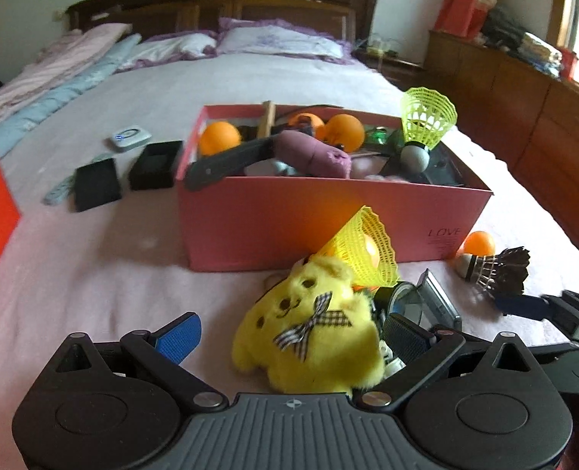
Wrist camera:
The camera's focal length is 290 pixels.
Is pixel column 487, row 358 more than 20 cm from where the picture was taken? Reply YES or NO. NO
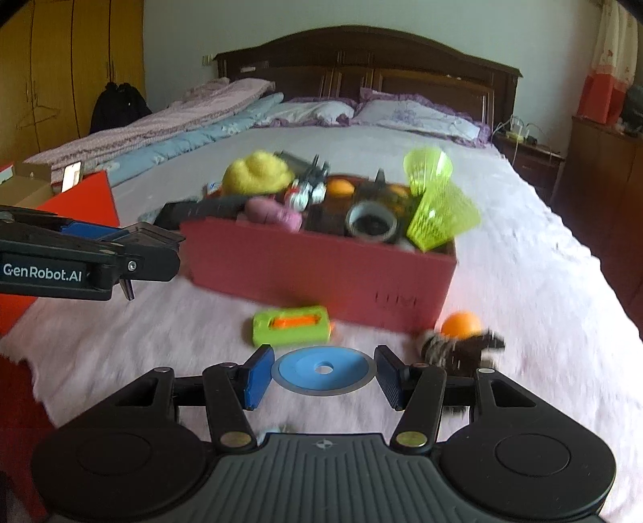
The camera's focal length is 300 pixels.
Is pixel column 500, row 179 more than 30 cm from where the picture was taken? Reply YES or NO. YES
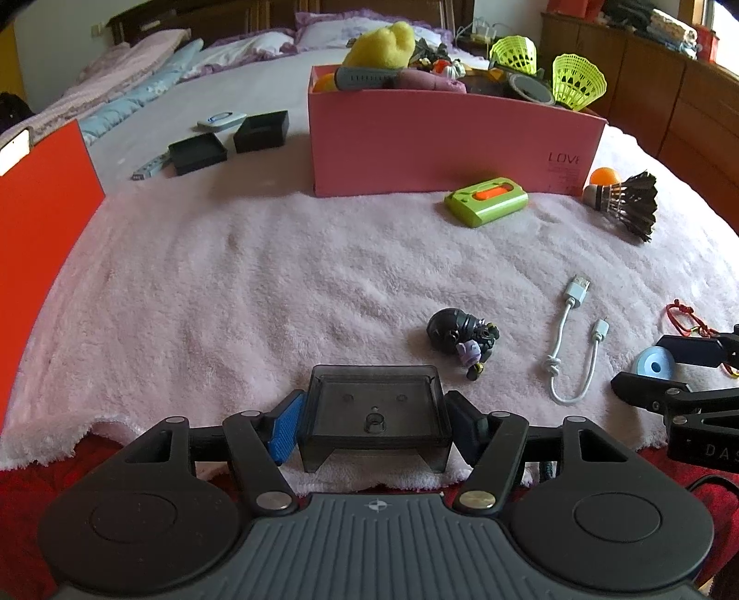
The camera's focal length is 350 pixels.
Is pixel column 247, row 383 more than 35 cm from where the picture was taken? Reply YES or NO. NO
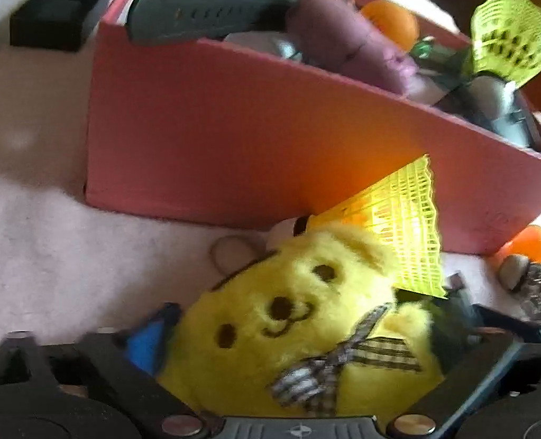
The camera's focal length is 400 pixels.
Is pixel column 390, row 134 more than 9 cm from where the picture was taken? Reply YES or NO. YES
